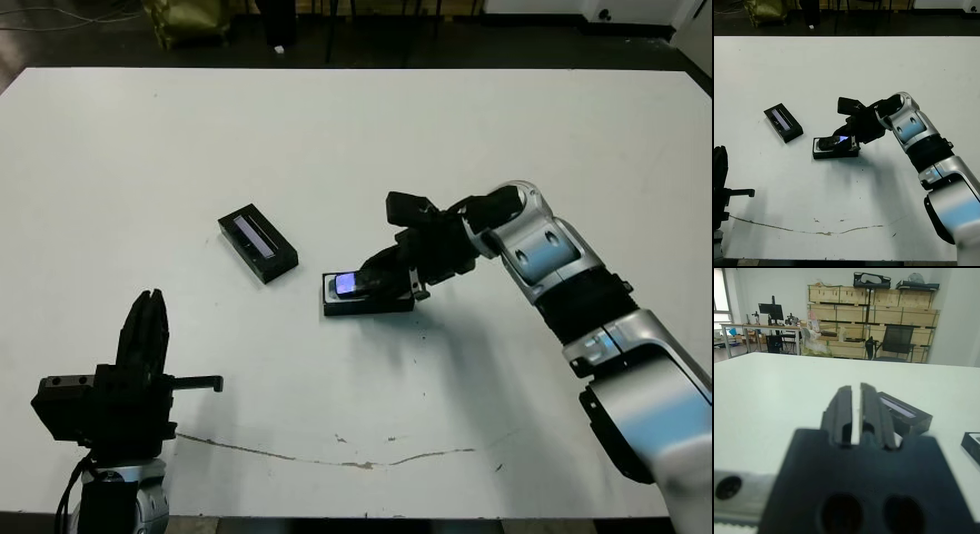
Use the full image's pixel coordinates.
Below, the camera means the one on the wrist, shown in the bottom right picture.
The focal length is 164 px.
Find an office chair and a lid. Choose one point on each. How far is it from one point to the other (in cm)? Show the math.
Office chair: pixel (897, 343), depth ≈ 245.3 cm
Lid: pixel (904, 414), depth ≈ 23.3 cm
Gap in the image plane ≈ 106.9 cm
Depth gap = 245.3 - 23.3 = 222.0 cm
Distance = √(gap in the image plane² + depth gap²) = √(106.9² + 222.0²) = 246.4 cm
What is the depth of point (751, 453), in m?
0.178
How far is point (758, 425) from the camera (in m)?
0.228
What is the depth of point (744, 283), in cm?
334.0
